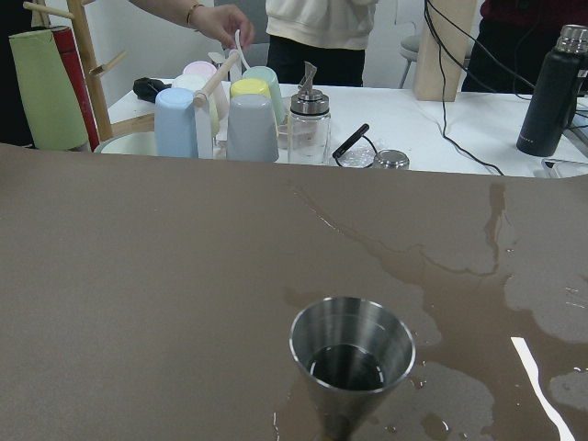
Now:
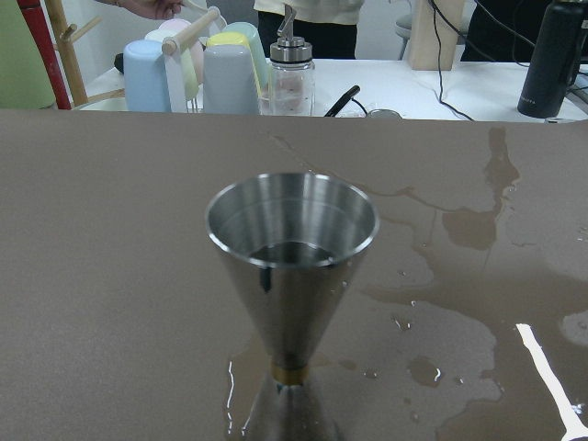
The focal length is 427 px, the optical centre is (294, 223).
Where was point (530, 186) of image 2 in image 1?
[526, 247]
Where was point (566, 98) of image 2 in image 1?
[563, 136]
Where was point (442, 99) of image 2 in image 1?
[445, 134]
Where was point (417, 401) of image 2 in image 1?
out of view
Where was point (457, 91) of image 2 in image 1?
[459, 125]
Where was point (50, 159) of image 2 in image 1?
[95, 207]
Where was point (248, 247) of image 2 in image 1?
[310, 351]
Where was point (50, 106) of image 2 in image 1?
[84, 144]
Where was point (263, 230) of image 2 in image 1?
[322, 337]
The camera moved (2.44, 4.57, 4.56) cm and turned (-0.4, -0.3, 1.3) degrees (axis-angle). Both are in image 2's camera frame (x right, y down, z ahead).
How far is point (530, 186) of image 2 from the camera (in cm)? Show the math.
Same point in image 1: (526, 247)
Lens distortion: small
Corrected for the turn = (526, 247) rotated by (0.4, 0.3, -1.3) degrees = (529, 239)
Disparity in y = 239 - 186 = 53 px
Pixels from centre = 239 - 223 = 16 px
Depth = (focal length · move down - pixels from centre · move ahead) / disparity = (427 · 4.57 - 16 · 4.56) / 53 = (1951.39 - 72.96) / 53 = 1878.43 / 53 = 35.4 cm
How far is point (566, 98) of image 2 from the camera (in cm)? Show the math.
Same point in image 1: (563, 136)
Lens distortion: small
Corrected for the turn = (563, 136) rotated by (0.4, 0.3, -1.3) degrees = (564, 126)
Disparity in y = 126 - 98 = 28 px
Pixels from centre = 126 - 223 = -97 px
Depth = (focal length · move down - pixels from centre · move ahead) / disparity = (427 · 4.57 - (-97) · 4.56) / 28 = (1951.39 - (-442.32)) / 28 = 2393.71 / 28 = 85.5 cm
